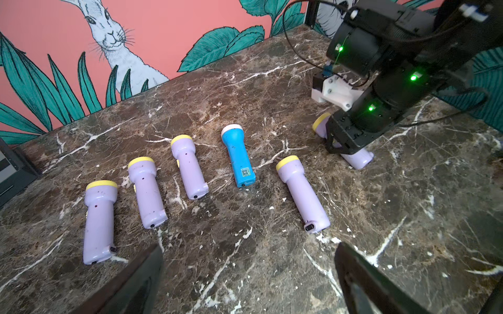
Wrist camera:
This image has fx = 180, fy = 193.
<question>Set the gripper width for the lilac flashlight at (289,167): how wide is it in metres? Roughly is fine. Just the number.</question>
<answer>0.03</answer>
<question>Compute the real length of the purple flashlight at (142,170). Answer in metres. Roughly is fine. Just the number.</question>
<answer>0.12</answer>
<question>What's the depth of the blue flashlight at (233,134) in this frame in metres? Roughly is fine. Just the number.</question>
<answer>0.35</answer>
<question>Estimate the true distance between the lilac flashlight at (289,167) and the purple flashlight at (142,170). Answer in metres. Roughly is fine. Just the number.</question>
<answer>0.27</answer>
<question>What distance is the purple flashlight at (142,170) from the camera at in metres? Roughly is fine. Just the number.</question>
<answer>0.32</answer>
